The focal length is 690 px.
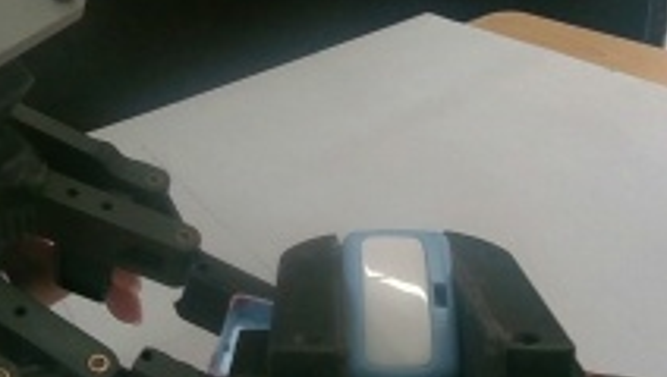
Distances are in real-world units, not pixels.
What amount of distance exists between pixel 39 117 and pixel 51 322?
0.064m

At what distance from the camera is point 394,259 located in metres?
0.094

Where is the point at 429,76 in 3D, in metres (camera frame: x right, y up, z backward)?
(0.070, 0.081, -0.511)

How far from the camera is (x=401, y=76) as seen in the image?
20.34 inches

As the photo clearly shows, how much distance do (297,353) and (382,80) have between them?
18.02 inches

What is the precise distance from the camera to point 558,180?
0.375m

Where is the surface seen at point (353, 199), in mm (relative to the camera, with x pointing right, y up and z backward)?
(11, -7, -383)

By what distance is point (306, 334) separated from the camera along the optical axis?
0.245 ft

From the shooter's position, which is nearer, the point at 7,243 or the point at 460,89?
the point at 7,243

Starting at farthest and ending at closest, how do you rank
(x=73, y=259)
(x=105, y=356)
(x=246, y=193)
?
(x=246, y=193)
(x=73, y=259)
(x=105, y=356)

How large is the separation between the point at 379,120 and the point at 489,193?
0.374 ft

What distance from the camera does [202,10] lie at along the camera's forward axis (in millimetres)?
1215

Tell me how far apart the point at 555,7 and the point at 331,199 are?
52.07 inches

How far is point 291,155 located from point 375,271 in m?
0.344

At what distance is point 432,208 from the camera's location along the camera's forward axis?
14.41 inches

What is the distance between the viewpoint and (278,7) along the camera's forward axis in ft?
4.187

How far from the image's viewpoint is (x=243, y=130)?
0.473 metres

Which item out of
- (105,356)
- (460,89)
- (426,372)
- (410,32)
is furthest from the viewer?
(410,32)

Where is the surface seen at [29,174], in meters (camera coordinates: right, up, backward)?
(-0.081, 0.004, -0.183)

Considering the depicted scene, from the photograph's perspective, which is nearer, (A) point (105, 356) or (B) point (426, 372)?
(B) point (426, 372)

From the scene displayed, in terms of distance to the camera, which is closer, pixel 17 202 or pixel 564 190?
pixel 17 202

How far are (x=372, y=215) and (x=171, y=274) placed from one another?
0.603 feet

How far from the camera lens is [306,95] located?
19.98 inches
